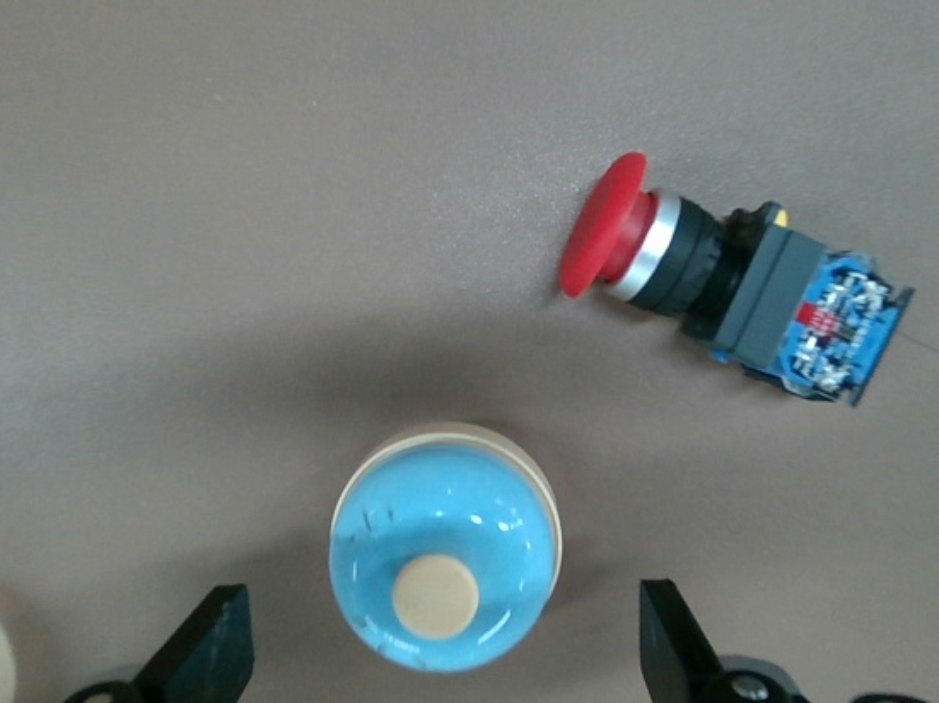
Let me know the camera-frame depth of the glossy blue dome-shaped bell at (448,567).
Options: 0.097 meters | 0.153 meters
0.153 meters
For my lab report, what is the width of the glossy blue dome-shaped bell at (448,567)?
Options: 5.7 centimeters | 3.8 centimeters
5.7 centimeters
